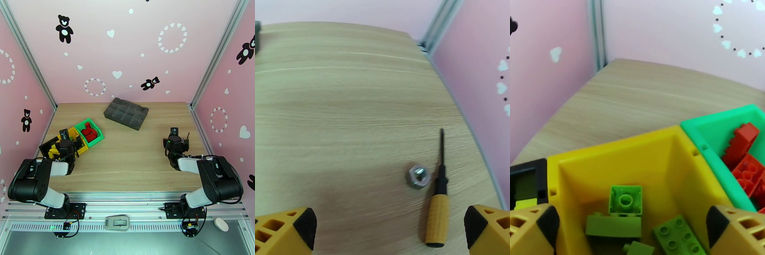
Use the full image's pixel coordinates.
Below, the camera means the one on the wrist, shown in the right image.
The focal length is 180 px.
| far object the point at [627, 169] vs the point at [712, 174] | the point at [627, 169] |
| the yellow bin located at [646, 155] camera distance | 16 cm |
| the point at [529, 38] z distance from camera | 25 cm |
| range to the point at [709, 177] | 12 cm |
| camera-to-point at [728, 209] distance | 8 cm |
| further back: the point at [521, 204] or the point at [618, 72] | the point at [618, 72] |
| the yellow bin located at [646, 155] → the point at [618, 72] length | 31 cm |
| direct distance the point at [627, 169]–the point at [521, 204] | 12 cm |
